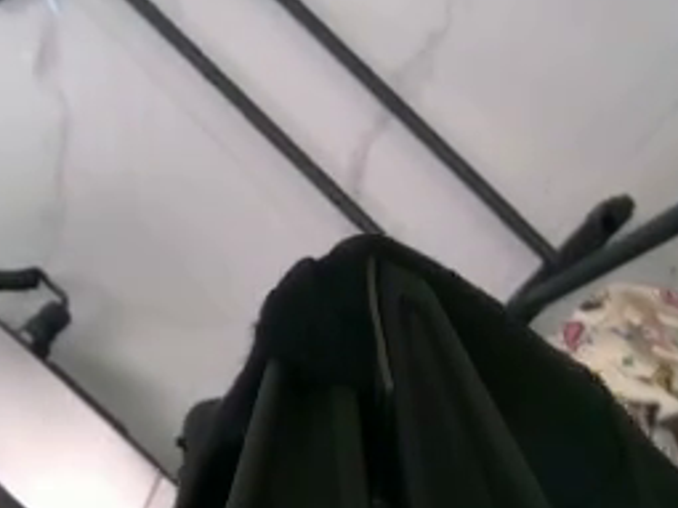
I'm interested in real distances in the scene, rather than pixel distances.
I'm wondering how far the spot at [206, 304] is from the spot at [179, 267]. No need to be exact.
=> roughly 2 inches
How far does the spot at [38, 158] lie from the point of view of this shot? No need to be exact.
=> The depth is 39 inches.
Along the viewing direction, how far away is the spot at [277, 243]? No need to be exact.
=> About 40 inches.
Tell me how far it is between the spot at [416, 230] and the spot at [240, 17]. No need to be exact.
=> Around 14 inches.
